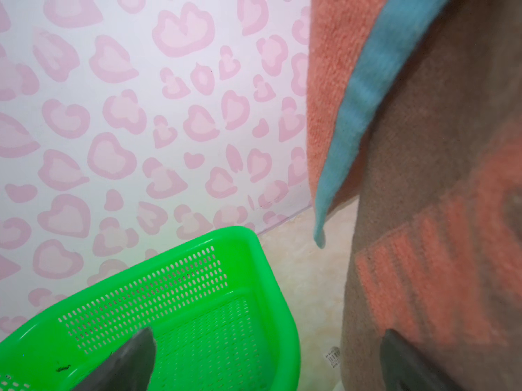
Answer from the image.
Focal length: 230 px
In the gripper's forward direction, the gap from the tips to the green basket near (204, 293) measures 0.215 m.
Compared with the jaws, the green basket near (204, 293) is off to the left.
